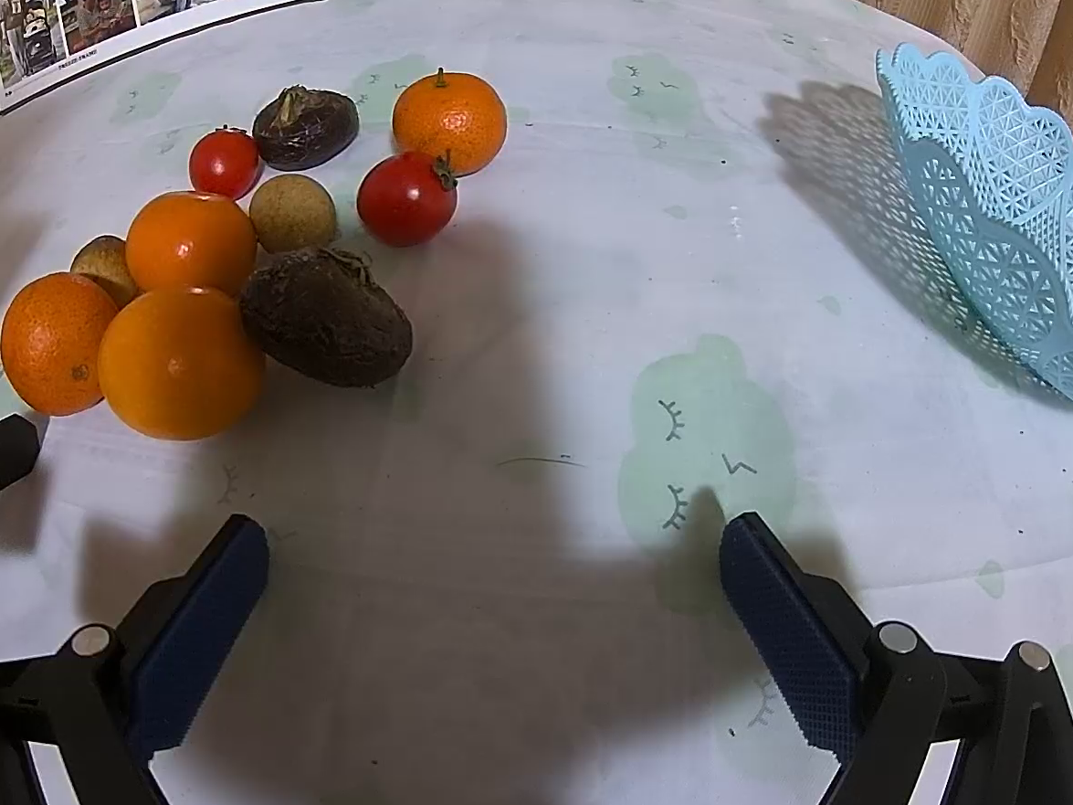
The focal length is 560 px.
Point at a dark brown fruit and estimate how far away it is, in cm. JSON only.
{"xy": [314, 308], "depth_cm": 11.4}
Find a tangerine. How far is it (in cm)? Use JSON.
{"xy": [183, 370], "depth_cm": 10.8}
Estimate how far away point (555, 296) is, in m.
0.15
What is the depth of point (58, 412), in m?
0.12
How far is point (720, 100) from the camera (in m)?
0.23
